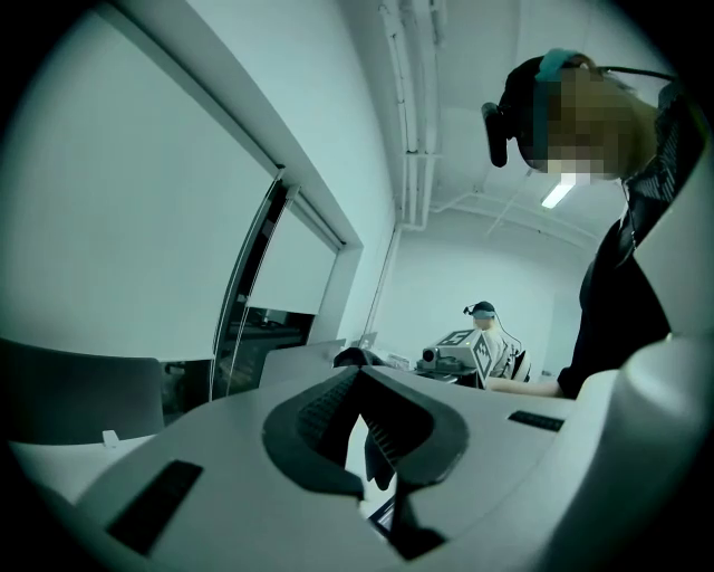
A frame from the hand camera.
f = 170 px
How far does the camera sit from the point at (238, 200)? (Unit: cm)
50.3
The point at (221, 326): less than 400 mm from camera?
no
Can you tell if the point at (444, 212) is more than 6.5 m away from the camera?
no
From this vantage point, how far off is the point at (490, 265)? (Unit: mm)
2284
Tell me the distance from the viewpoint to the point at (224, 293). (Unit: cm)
54.6
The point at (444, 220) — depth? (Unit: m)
2.621
